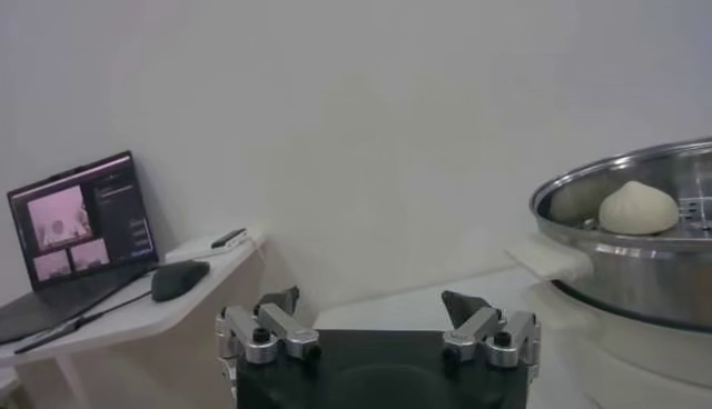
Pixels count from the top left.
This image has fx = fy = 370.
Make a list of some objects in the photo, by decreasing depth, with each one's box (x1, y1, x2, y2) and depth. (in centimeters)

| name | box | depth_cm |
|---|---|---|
| black laptop | [0, 152, 158, 343] | 81.3 |
| black computer mouse | [151, 260, 210, 302] | 54.1 |
| white steamed bun | [599, 181, 679, 235] | 41.4 |
| metal steamer pot | [530, 138, 712, 332] | 27.0 |

